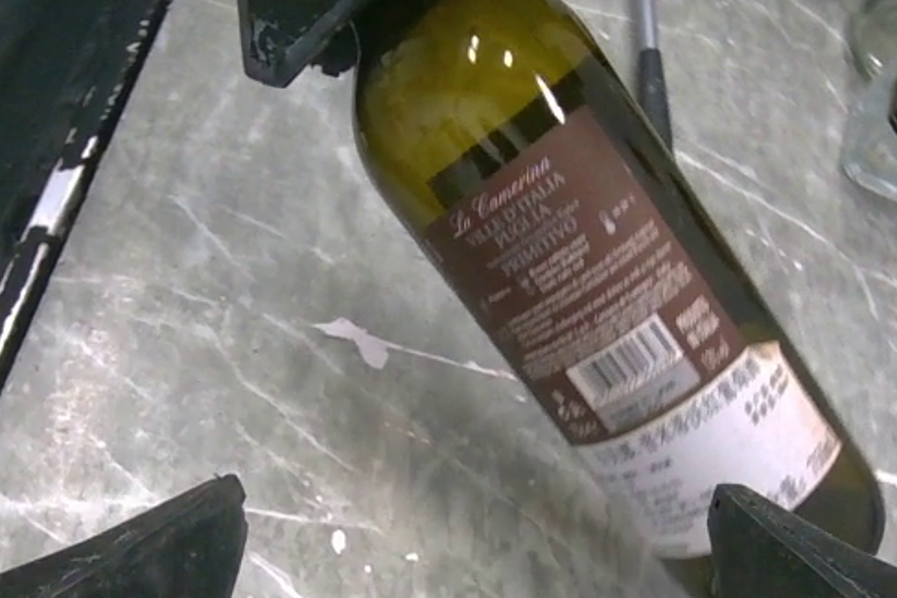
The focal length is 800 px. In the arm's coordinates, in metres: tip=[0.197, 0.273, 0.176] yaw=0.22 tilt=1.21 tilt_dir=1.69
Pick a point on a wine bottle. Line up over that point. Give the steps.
Wine bottle: at (524, 170)
Spot straight below the gripper: (373, 591)
Error right in the picture ≈ 0.017 m
Error up in the picture ≈ 0.089 m
Picture right, in the arm's axes = (cos(yaw), sin(yaw)) = (cos(0.22), sin(0.22)) = (0.976, 0.218)
Picture up, in the arm's axes = (-sin(yaw), cos(yaw)) = (-0.218, 0.976)
Move = error right · picture right + error up · picture up = 0.017 · (0.976, 0.218) + 0.089 · (-0.218, 0.976) = (-0.003, 0.091) m
Target = tip + move = (0.197, 0.273) + (-0.003, 0.091) = (0.194, 0.364) m
Distance to move = √((-0.003)² + 0.091²) = 0.091 m
Lined up before the move (within 0.02 m)? 0.091 ≥ 0.02, so no
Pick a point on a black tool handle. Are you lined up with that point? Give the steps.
Black tool handle: at (652, 81)
Spot straight below the gripper: (373, 591)
Error right in the picture ≈ 0.125 m
Error up in the picture ≈ 0.254 m
Picture right, in the arm's axes = (cos(yaw), sin(yaw)) = (cos(0.22), sin(0.22)) = (0.976, 0.218)
Picture up, in the arm's axes = (-sin(yaw), cos(yaw)) = (-0.218, 0.976)
Move = error right · picture right + error up · picture up = 0.125 · (0.976, 0.218) + 0.254 · (-0.218, 0.976) = (0.067, 0.275) m
Target = tip + move = (0.197, 0.273) + (0.067, 0.275) = (0.264, 0.548) m
Distance to move = √(0.067² + 0.275²) = 0.283 m
Lined up (within 0.02 m)? 0.283 ≥ 0.02, so no
